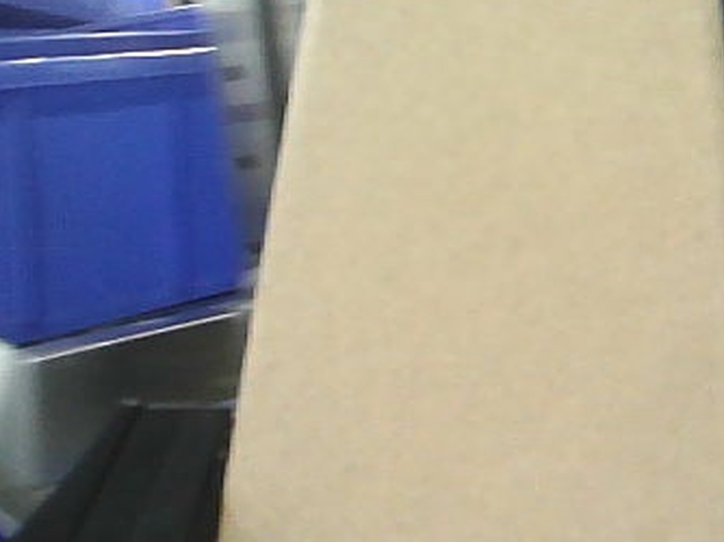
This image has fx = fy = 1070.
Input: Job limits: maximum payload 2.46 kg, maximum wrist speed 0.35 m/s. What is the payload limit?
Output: 2.46 kg
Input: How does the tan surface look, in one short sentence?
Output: It is plain and matte, with faint mottling and no printing visible.
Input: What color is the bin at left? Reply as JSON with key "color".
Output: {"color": "blue"}
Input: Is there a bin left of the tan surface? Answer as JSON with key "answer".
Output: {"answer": "yes"}
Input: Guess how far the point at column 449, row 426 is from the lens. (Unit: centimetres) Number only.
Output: 8.9
